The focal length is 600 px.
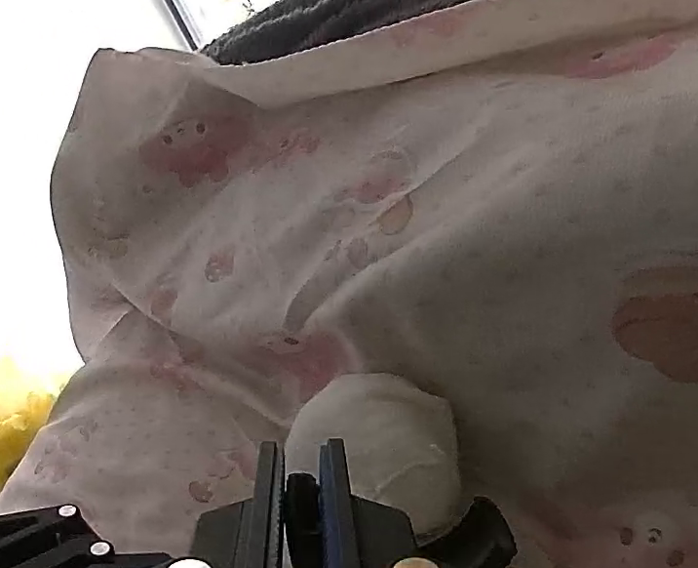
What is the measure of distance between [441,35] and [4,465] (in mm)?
1162

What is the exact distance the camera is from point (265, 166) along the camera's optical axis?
315 mm

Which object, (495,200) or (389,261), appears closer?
(495,200)

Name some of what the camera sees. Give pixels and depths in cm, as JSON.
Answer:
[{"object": "wad", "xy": [381, 434], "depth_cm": 19.2}, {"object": "yellow bag", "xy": [1, 415], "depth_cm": 104.5}]

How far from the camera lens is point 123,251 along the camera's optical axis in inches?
15.95

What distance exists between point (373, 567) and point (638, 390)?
9.7cm

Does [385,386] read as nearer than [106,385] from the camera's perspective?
Yes

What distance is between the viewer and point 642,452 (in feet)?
0.492

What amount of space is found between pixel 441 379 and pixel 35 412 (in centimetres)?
110.1

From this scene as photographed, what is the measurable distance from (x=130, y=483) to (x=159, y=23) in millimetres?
2283

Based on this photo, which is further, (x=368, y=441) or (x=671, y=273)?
(x=368, y=441)

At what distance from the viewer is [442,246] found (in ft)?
0.587

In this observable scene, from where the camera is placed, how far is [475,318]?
17.8 centimetres

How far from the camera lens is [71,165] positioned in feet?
1.324

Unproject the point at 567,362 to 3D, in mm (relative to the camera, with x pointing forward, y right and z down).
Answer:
(160, 62, 21)

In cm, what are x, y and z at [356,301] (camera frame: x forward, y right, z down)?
(20.7, 0.3, 0.6)

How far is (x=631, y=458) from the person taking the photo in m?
0.153

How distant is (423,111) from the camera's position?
0.728 ft
